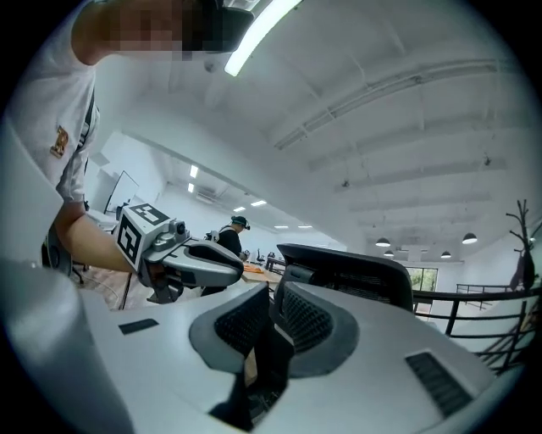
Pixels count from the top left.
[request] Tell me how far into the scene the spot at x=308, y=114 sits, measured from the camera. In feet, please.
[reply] roughly 7.6 ft
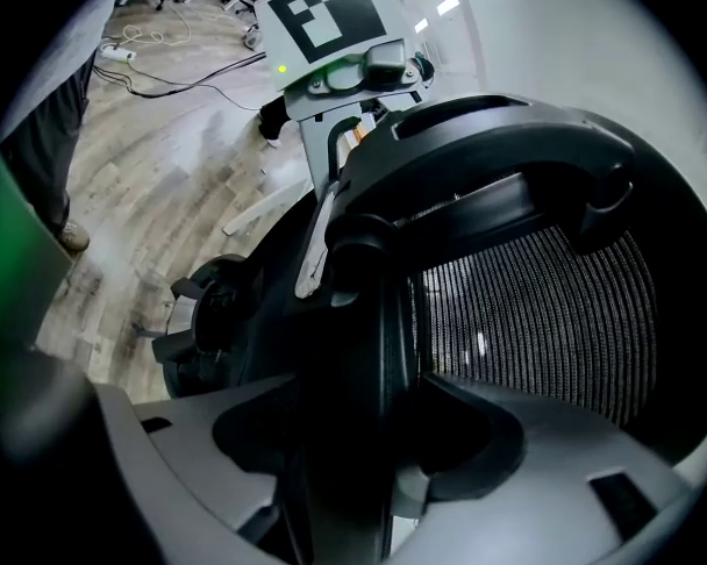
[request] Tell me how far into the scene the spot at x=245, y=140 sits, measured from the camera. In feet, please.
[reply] roughly 4.5 ft
